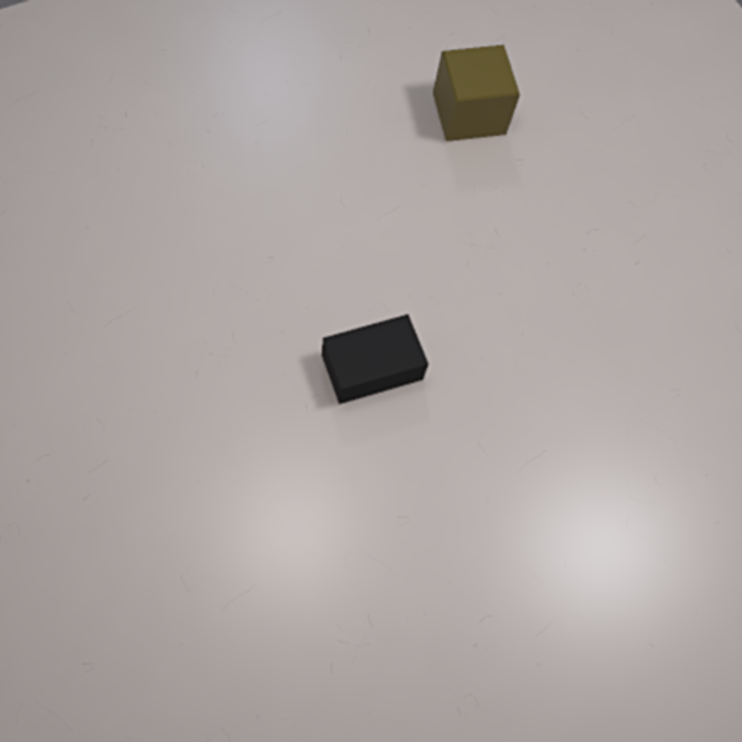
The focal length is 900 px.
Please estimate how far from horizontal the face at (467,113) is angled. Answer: about 90°
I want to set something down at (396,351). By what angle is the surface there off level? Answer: about 0°
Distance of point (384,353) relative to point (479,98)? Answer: about 203mm
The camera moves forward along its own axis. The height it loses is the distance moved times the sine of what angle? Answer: about 65°
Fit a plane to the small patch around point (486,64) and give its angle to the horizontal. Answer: about 0°
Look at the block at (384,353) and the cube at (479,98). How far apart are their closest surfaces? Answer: about 162mm
